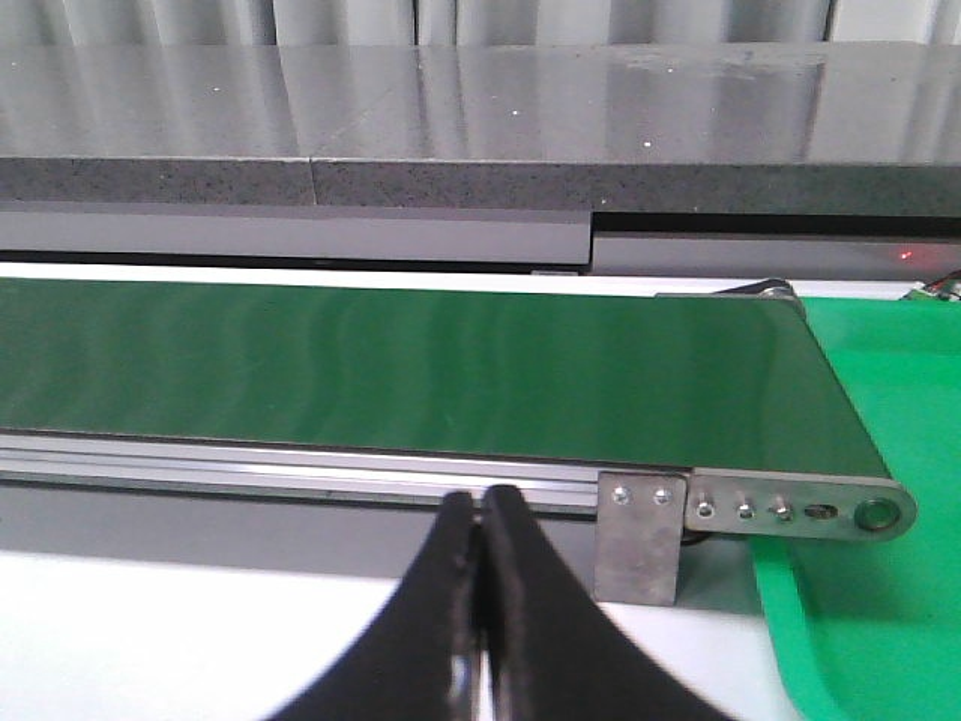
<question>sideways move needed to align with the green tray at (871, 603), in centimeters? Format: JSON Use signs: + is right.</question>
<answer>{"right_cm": 15.9}</answer>
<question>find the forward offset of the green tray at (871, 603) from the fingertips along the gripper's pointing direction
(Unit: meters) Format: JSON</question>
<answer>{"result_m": 0.154}</answer>
